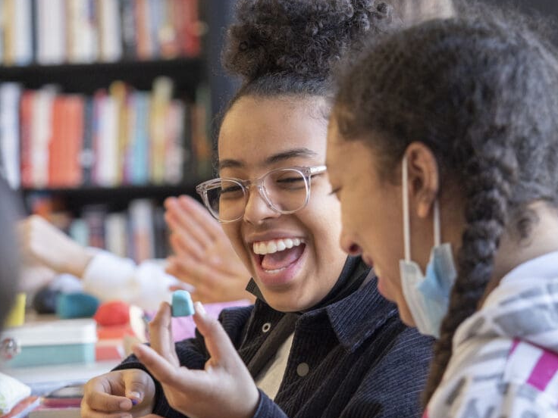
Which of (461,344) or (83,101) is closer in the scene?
(461,344)

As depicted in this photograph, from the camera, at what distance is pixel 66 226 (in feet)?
10.5

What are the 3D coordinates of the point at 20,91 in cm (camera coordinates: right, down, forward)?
(-86, -39, 324)

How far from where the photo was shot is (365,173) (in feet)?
2.72

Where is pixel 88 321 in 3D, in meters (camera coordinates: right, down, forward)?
(-0.39, 0.23, 1.95)

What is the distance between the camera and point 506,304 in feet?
2.29

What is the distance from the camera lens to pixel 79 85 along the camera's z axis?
3323 millimetres

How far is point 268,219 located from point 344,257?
0.11m

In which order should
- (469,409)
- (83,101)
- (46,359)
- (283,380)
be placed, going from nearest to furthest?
(469,409)
(283,380)
(46,359)
(83,101)

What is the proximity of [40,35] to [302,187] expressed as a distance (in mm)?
2175

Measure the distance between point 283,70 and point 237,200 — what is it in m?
0.19

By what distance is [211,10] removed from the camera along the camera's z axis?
2.96 meters

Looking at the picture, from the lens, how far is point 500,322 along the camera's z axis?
2.28 feet

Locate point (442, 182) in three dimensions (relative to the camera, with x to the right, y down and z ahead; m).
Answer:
(0.13, -0.02, 0.78)

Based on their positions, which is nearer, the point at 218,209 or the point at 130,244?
the point at 218,209

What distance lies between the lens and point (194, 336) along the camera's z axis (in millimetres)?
1537

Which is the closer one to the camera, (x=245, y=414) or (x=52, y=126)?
(x=245, y=414)

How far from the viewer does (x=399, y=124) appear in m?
0.80

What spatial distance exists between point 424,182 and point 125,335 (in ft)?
3.59

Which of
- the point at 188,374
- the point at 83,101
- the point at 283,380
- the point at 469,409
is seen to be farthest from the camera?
the point at 83,101

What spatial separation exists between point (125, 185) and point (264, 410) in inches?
93.3

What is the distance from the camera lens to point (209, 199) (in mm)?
1354

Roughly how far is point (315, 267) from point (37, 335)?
0.65 meters
